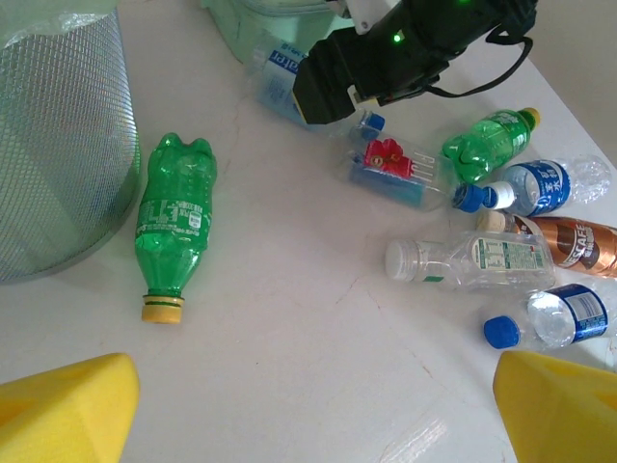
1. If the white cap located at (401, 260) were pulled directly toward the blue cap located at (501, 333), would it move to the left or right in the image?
Right.
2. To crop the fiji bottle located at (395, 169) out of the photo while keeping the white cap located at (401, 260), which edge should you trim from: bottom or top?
Top.
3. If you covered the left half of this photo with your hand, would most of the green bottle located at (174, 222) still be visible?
No.
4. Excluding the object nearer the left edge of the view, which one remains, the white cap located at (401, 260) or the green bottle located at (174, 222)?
The white cap.
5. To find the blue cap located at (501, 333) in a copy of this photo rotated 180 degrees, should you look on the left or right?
Left.
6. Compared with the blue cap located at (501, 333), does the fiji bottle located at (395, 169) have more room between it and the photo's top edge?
No.
